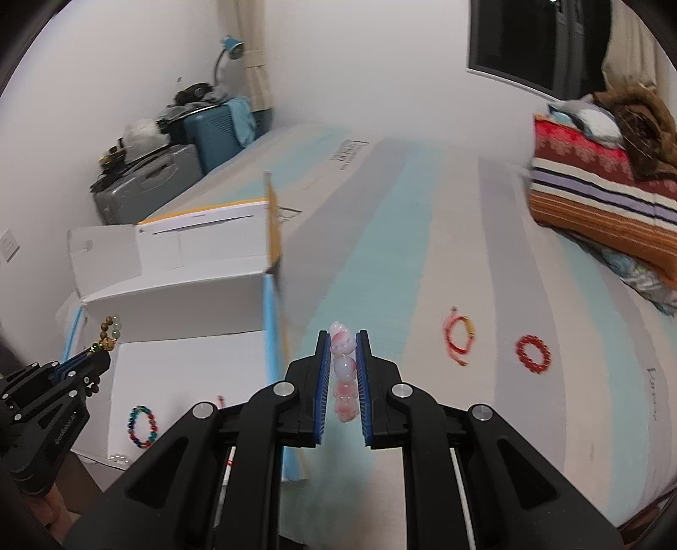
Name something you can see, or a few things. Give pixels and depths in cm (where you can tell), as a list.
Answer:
- pink bead bracelet (343, 372)
- striped bed (423, 254): 53.0 cm

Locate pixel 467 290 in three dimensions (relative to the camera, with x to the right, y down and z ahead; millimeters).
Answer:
(228, 27, 452)

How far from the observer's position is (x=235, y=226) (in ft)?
1.605

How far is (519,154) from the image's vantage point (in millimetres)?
899

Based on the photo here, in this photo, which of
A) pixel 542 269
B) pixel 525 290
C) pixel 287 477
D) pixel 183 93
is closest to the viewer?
pixel 287 477

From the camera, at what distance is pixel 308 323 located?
0.393m

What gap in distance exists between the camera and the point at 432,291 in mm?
447

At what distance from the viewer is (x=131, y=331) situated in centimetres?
31.4

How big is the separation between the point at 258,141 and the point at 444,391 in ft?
4.009

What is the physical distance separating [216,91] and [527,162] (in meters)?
1.470

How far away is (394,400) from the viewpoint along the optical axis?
7.1 centimetres

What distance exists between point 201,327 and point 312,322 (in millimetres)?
173

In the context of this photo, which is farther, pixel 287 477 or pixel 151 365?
pixel 151 365

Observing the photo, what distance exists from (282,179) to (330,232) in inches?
14.30

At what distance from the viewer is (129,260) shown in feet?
1.341

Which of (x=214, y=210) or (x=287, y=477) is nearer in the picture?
(x=287, y=477)

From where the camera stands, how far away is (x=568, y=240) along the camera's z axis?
2.027 ft

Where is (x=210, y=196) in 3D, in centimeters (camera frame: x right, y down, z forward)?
(-43.2, -25.1, 72.8)
